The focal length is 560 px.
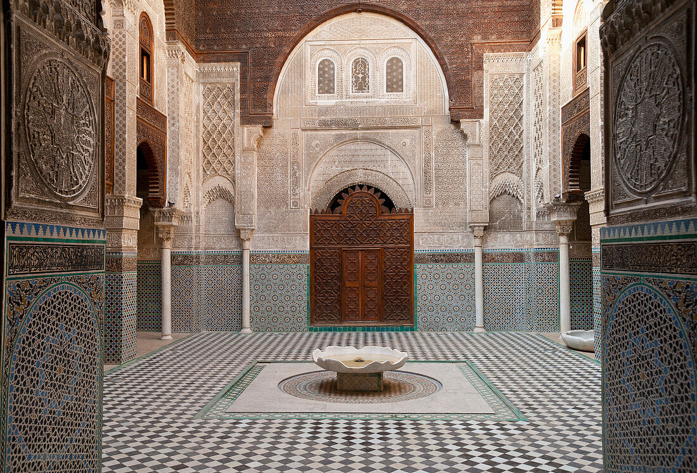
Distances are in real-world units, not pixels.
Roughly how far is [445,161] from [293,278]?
2.97 m

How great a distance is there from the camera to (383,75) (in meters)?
8.80

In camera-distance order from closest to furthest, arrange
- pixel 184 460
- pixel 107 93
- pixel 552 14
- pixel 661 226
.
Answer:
pixel 661 226 → pixel 184 460 → pixel 107 93 → pixel 552 14

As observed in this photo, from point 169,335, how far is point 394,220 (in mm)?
3747

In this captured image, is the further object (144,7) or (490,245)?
(490,245)

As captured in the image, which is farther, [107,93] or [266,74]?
[266,74]

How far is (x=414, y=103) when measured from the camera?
8.72 metres

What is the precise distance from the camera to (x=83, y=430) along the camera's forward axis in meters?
2.16

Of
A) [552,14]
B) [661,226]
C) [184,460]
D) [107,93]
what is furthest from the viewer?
[552,14]

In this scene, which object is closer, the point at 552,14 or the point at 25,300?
the point at 25,300

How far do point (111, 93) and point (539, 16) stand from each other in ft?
19.3

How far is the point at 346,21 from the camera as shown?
8.82 metres

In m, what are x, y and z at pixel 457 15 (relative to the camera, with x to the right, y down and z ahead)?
(1.68, -3.40, 8.55)

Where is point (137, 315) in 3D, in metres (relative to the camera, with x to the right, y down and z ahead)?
(-3.29, 1.23, 8.66)

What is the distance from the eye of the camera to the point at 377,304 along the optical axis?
28.6 ft

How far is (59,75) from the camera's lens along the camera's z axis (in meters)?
2.07

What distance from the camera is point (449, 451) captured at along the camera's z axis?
3309mm

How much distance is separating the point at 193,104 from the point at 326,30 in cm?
239

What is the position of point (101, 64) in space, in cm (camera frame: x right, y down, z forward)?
(-106, -74, 238)

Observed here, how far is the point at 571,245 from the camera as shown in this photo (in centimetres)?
802

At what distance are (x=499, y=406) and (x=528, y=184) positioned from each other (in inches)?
191

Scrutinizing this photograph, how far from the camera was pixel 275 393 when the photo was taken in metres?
4.66

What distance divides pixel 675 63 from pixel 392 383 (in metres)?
3.86
